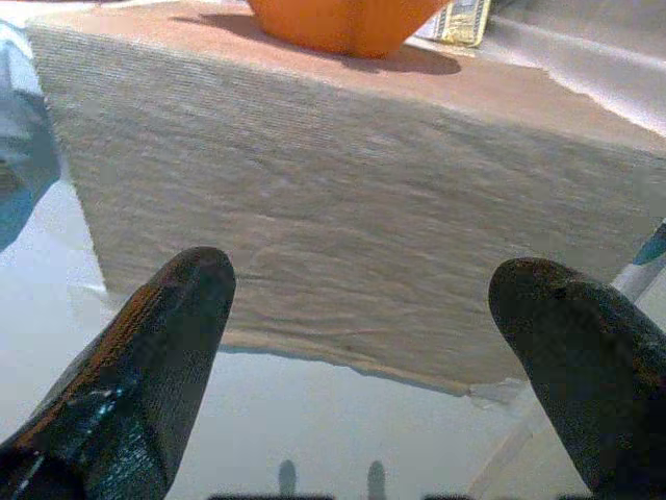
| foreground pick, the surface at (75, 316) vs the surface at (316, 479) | The surface at (75, 316) |
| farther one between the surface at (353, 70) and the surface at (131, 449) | The surface at (353, 70) |
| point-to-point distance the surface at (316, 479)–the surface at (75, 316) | 0.27 meters |
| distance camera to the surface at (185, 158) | 0.22 meters |
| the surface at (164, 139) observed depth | 0.22 meters |
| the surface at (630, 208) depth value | 0.21 meters |
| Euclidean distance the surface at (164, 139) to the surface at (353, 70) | 0.10 meters |
